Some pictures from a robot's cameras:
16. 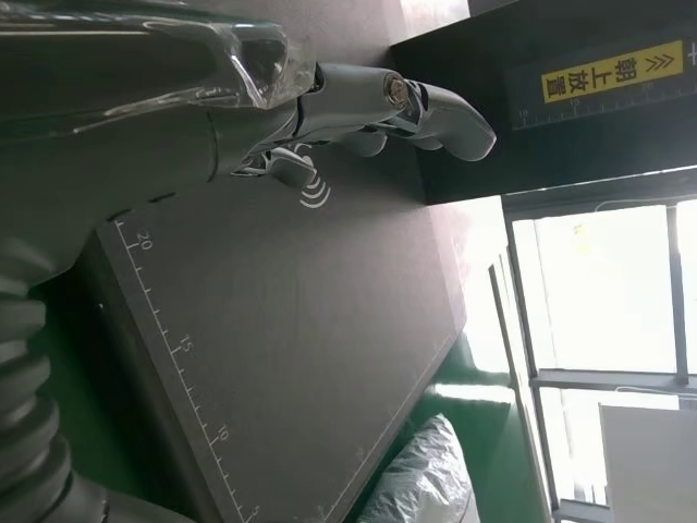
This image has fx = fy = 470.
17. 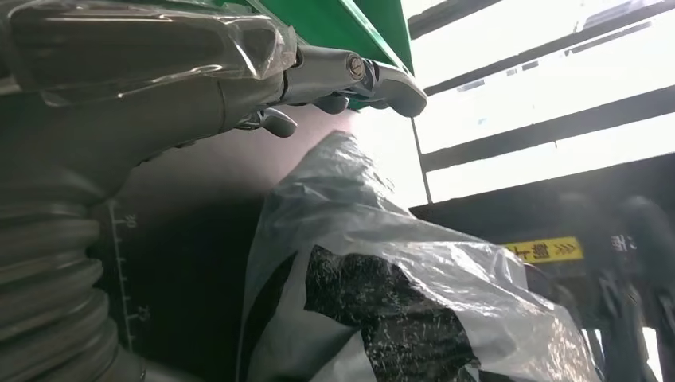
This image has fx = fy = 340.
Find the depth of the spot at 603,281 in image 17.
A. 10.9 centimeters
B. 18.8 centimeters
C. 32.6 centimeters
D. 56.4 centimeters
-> C
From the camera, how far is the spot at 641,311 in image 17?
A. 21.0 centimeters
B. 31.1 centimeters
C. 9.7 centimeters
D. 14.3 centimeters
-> B
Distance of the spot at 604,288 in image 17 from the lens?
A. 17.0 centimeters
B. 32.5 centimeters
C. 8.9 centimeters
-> B
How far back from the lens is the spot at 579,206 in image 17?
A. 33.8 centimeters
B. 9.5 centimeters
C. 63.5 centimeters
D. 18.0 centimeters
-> A
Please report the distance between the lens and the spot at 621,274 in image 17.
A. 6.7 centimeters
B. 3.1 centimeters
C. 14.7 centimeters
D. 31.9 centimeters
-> D
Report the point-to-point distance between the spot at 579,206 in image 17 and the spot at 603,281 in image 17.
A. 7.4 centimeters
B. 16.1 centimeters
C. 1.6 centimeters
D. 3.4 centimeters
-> A
